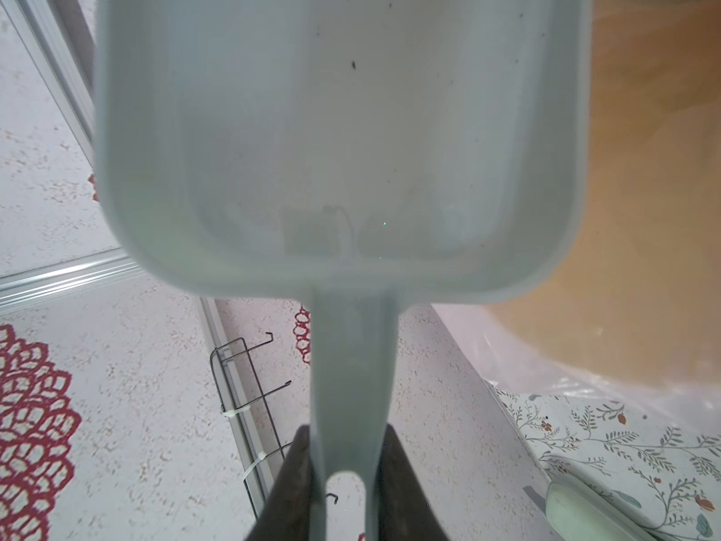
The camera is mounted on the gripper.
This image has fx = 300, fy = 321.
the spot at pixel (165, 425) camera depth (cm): 41.3
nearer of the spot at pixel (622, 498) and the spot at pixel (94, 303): spot at pixel (622, 498)
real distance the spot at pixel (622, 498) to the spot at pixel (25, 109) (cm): 77.0
